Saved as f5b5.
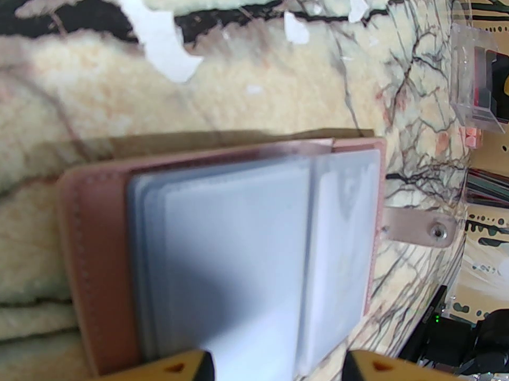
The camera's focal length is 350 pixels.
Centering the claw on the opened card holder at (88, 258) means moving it 3.5 cm to the left and 4.0 cm up.
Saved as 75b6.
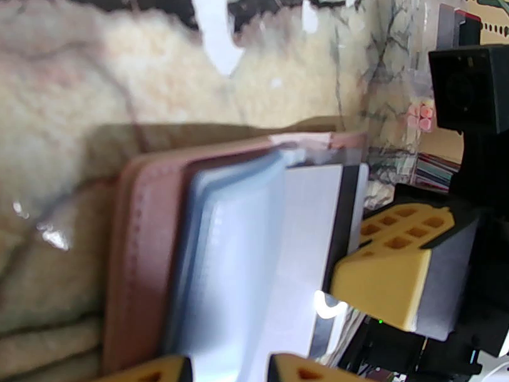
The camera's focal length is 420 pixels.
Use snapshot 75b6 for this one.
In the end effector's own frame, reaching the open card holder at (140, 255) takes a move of 1.1 cm to the left, 3.2 cm up and 0.1 cm back.
